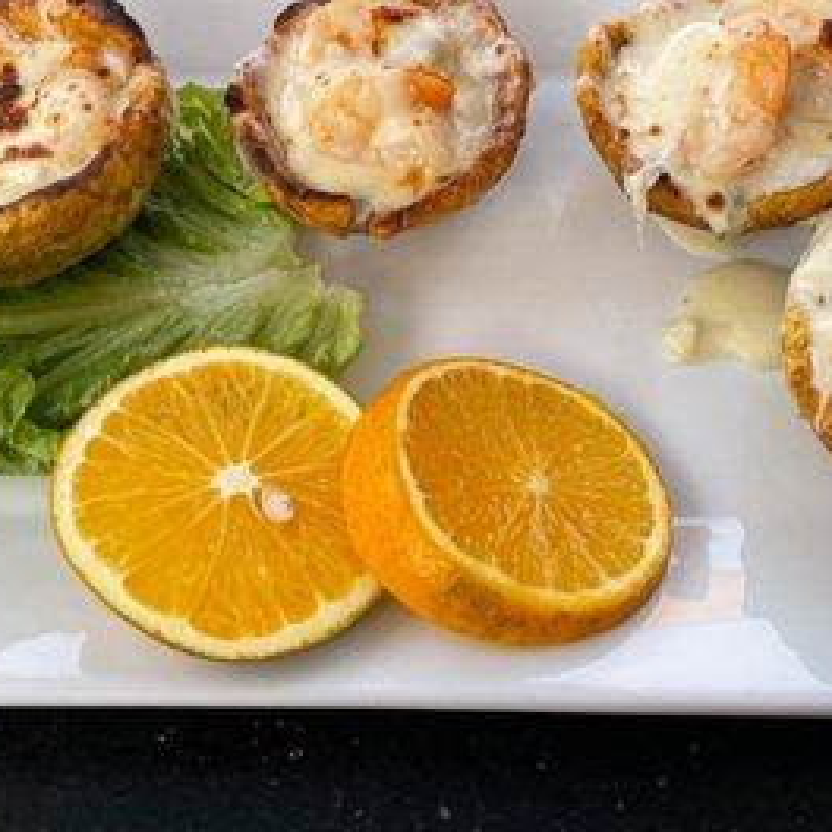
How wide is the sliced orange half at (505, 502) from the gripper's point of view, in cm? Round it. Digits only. 7
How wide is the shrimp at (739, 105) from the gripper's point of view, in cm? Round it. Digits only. 2
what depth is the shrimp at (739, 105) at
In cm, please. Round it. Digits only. 51
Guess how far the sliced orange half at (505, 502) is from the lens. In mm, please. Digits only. 457
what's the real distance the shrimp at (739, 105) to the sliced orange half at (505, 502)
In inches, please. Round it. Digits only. 4
